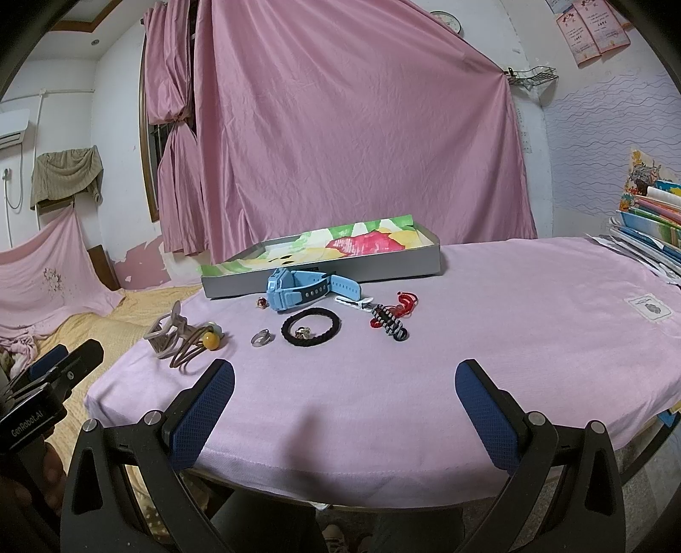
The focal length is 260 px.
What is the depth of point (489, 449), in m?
0.068
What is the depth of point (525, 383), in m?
0.129
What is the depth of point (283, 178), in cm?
108.9
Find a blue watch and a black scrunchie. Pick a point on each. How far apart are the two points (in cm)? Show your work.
Blue watch: pixel (315, 286), depth ≈ 28.4 cm
Black scrunchie: pixel (322, 312), depth ≈ 26.3 cm
Difference in the image plane ≈ 2.7 cm
Depth difference = 28.4 − 26.3 = 2.1 cm
Distance = √(difference in the image plane² + depth difference²) = √(2.7² + 2.1²) = 3.4 cm
